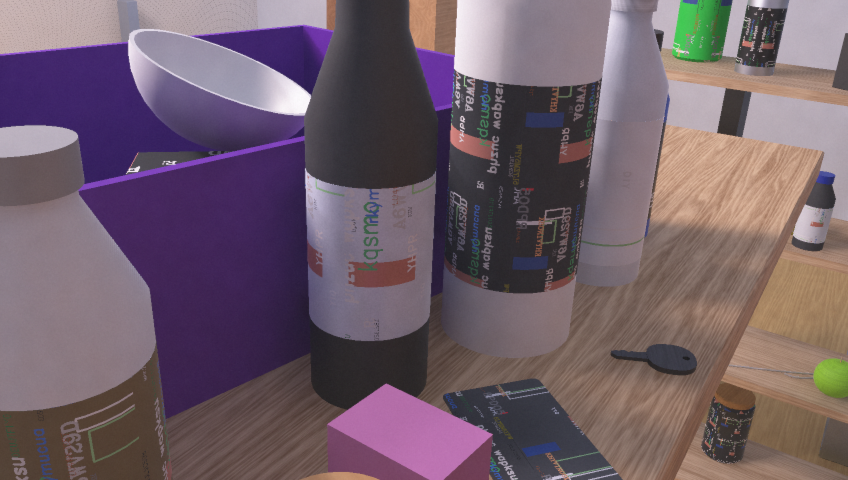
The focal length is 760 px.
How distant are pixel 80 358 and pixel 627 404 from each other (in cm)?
26.9

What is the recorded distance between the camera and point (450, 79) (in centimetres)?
59.7

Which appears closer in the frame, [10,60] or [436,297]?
[436,297]

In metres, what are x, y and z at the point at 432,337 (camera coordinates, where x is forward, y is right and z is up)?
(0.438, 0.005, -0.056)

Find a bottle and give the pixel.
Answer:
[623,147]

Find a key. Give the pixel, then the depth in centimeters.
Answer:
(662, 358), 42.0 centimeters

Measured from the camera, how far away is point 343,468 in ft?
0.925

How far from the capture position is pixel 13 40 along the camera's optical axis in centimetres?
289.3

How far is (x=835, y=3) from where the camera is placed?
2.439 m

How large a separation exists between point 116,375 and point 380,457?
0.313 ft

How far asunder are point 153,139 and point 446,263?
0.326 metres

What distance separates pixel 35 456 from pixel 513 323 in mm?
254

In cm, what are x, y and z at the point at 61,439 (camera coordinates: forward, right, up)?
(21.1, -10.0, -5.5)

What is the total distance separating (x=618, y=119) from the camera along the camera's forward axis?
460mm

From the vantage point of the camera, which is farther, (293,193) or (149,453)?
(293,193)

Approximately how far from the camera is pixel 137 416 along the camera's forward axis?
0.227 m

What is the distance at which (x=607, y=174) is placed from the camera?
0.474 m

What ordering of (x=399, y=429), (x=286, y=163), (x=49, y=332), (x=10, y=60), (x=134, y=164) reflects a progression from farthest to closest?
(x=10, y=60) → (x=134, y=164) → (x=286, y=163) → (x=399, y=429) → (x=49, y=332)

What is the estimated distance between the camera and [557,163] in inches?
14.89
